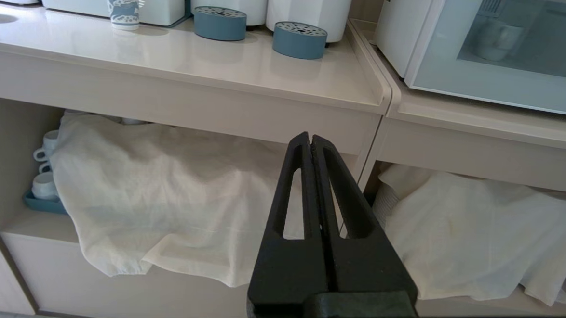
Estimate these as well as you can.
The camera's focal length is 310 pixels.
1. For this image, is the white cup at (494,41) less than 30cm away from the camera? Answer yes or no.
no
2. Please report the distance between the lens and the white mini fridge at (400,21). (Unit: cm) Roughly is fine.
68cm
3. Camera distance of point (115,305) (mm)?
936mm
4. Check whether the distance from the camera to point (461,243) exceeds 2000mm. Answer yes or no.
no
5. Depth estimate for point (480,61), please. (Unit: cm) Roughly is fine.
55cm
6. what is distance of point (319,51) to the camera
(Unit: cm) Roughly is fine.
68cm
